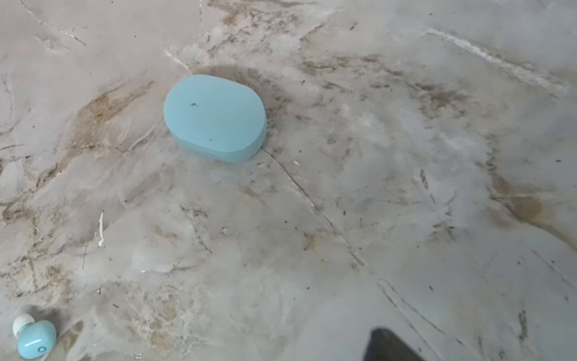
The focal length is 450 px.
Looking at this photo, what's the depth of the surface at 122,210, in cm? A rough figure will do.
26 centimetres
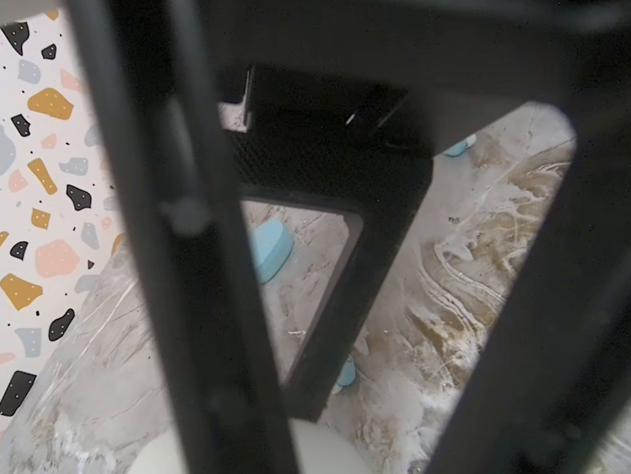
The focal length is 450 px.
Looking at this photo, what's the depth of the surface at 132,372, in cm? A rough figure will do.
44 centimetres
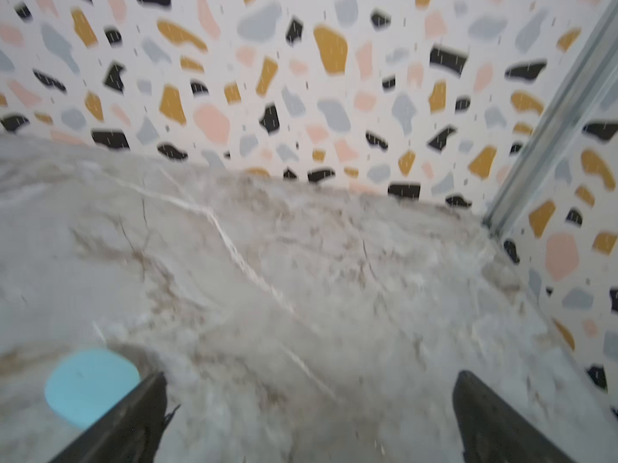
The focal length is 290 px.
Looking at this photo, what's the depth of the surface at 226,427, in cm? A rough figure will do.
21 centimetres
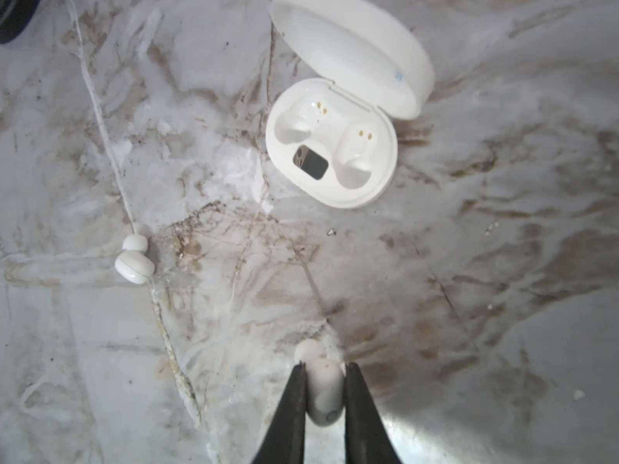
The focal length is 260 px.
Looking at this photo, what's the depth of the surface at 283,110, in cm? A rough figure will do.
11 centimetres
